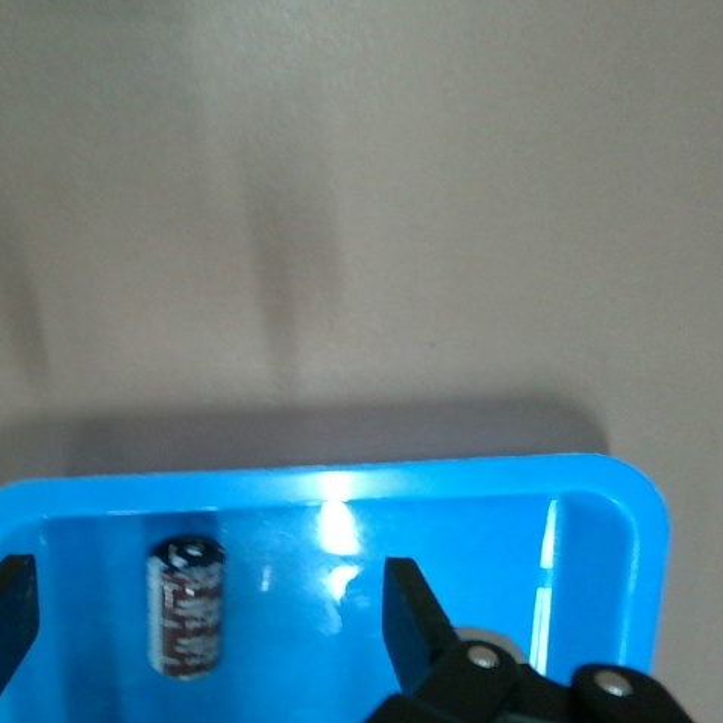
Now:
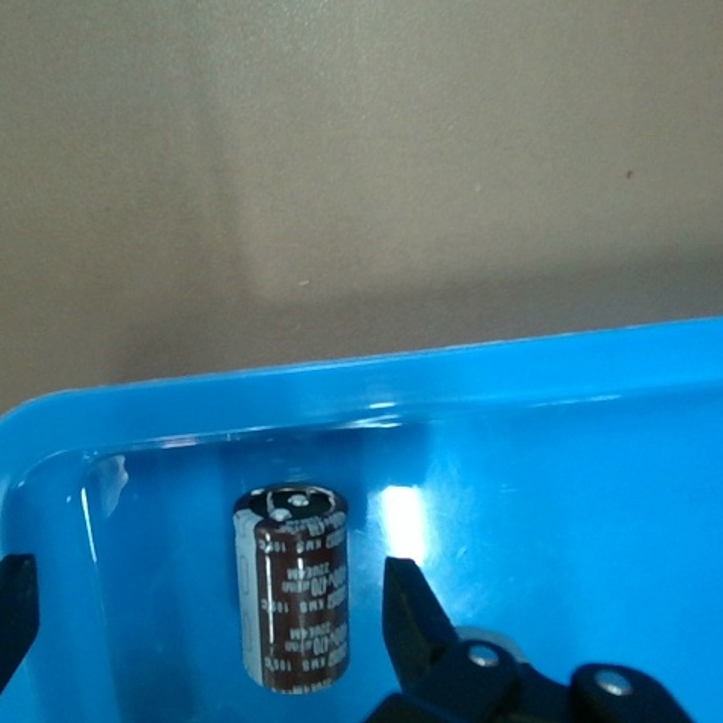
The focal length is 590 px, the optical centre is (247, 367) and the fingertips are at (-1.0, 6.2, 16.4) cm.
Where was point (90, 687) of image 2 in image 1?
[41, 670]
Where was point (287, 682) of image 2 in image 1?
[176, 672]
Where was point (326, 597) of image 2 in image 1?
[205, 619]
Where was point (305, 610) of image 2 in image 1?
[190, 626]
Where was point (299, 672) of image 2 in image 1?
[184, 666]
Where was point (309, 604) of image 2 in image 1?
[193, 623]
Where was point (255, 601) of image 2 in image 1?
[157, 619]
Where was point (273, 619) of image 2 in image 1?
[168, 631]
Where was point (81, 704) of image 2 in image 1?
[34, 682]
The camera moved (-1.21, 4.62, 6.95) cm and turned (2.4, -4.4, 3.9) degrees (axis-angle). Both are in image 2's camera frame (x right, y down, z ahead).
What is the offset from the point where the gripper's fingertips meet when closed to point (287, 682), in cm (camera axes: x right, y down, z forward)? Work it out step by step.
Same point in image 1: (176, 672)
Lens distortion: small
Without the rotation = (176, 672) rotated by (-2.4, 4.4, -3.9) degrees = (243, 705)
Shift in x = 243 - 287 = -44 px
Pixels from centre = 243 - 247 = -4 px
Depth = (focal length × move right - pixels from centre × move ahead) / shift = (590 × (-1.21) - (-4) × 6.95) / (-44) = (-713.9 - (-27.8)) / (-44) = -686.1 / (-44) = 15.6 cm
Right of the camera = (x - centre x) × depth / focal length = (287 - 247) × 15.6 / 590 = 1.1 cm
Down from the camera = (y - centre y) × depth / focal length = (682 - 367) × 15.6 / 590 = 8.3 cm
From the fingertips = (right, down, depth) - fingertips = (1.1, 8.3, 15.6) - (-1.0, 6.2, 16.4) = (2.1, 2.1, -0.8) cm
Between the fingers? no
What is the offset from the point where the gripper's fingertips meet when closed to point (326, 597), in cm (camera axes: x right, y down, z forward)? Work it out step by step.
Same point in image 1: (205, 619)
Lens distortion: small
Without the rotation = (205, 619) rotated by (-2.4, 4.4, -3.9) degrees = (268, 649)
Shift in x = 268 - 326 = -58 px
Pixels from centre = 268 - 247 = 21 px
Depth = (focal length × move right - pixels from centre × move ahead) / shift = (590 × (-1.21) - 21 × 6.95) / (-58) = (-713.9 - 145.95) / (-58) = -859.85 / (-58) = 14.8 cm
Right of the camera = (x - centre x) × depth / focal length = (326 - 247) × 14.8 / 590 = 2.0 cm
Down from the camera = (y - centre y) × depth / focal length = (597 - 367) × 14.8 / 590 = 5.8 cm
From the fingertips = (right, down, depth) - fingertips = (2.0, 5.8, 14.8) - (-1.0, 6.2, 16.4) = (3.0, -0.4, -1.6) cm
Between the fingers? maybe
